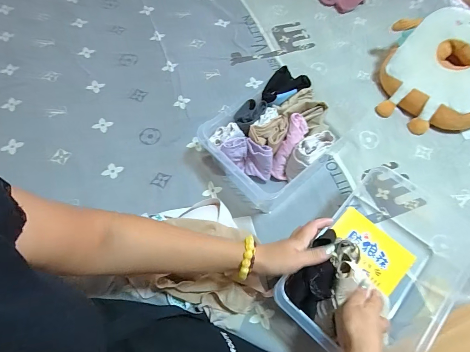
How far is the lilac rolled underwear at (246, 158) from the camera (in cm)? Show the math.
Opposite edges: (221, 144), (272, 168)
True size ≈ 12.9 cm
Apparent size = √((272 - 221)² + (168 - 144)²) = 56 px
Focal length ≈ 280 px
Distance from the camera = focal length · true size / apparent size = 280 · 12.9 / 56 = 64.5 cm
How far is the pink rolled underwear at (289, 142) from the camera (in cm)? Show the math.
Opposite edges: (302, 115), (276, 179)
True size ≈ 15.6 cm
Apparent size = √((302 - 276)² + (179 - 115)²) = 69 px
Distance from the camera = focal length · true size / apparent size = 280 · 15.6 / 69 = 63.3 cm
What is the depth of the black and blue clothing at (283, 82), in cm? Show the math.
Opposite edges: (261, 99), (309, 79)
True size ≈ 12.3 cm
Apparent size = √((309 - 261)² + (99 - 79)²) = 52 px
Distance from the camera = focal length · true size / apparent size = 280 · 12.3 / 52 = 66.2 cm
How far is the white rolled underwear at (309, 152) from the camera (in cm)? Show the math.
Opposite edges: (285, 171), (331, 132)
True size ≈ 13.8 cm
Apparent size = √((331 - 285)² + (171 - 132)²) = 60 px
Distance from the camera = focal length · true size / apparent size = 280 · 13.8 / 60 = 64.4 cm
